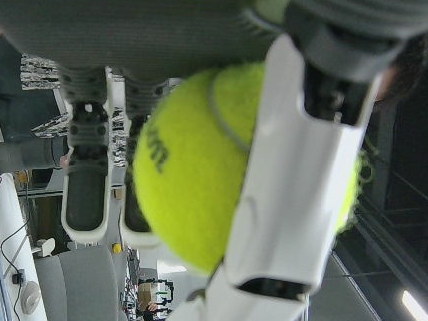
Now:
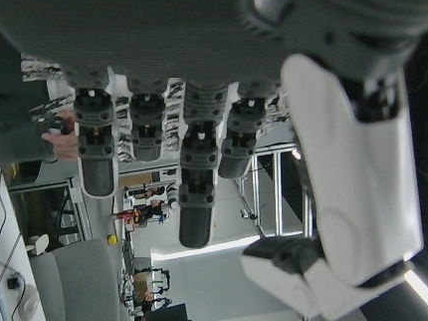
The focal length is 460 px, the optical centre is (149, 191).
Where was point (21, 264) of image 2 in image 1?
[26, 263]
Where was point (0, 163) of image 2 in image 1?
[11, 171]
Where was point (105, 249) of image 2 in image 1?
[107, 256]
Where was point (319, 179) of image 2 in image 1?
moved
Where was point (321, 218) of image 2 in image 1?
moved
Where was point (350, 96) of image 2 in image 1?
on the gripper
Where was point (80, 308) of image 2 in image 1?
[81, 310]
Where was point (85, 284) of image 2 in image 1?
[86, 287]
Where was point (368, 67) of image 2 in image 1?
on the gripper
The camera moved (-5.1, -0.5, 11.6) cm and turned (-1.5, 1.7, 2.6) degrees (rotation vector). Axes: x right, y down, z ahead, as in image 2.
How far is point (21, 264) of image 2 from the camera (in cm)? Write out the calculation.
Match in image 1: (26, 263)
Lens distortion: small
Without the rotation = (26, 263) rotated by (1.5, -1.7, -2.6) degrees = (15, 257)
Parallax in y = 257 - 264 = -7 px, too small to triangulate
Estimated depth ≈ 124.1 cm
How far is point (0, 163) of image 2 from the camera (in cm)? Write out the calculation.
Match in image 1: (11, 171)
Lens distortion: small
Without the rotation = (11, 171) rotated by (1.5, -1.7, -2.6) degrees = (-5, 165)
Parallax in x = -5 - 0 = -5 px, too small to triangulate
Estimated depth ≈ 96.2 cm
